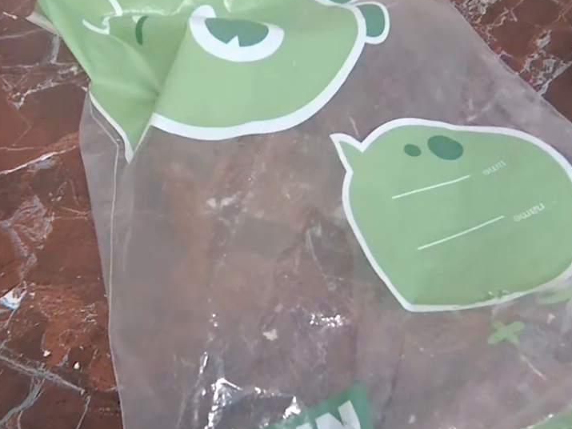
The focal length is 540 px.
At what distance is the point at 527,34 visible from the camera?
0.37 metres

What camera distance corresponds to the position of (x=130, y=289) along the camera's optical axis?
24.7 cm

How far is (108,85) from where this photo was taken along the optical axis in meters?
0.25

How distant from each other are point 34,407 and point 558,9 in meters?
0.38

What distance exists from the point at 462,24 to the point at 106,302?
26.6 centimetres

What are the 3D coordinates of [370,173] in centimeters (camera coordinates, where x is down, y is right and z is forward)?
(-1.9, 3.9, 27.7)

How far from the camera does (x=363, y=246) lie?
0.26m

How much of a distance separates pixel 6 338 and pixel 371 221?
178mm

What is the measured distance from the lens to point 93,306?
241 mm

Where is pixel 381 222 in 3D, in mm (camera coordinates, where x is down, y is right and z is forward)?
(4, 42, 266)

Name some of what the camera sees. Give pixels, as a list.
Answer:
- zip-top bag (345, 286)

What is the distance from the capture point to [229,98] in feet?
0.77

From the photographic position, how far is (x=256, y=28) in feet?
0.81

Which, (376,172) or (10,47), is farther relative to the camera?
(10,47)

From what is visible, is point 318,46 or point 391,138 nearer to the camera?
point 318,46

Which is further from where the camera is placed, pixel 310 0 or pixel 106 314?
pixel 310 0

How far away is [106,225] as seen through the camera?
0.26 meters

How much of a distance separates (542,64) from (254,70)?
20.1cm
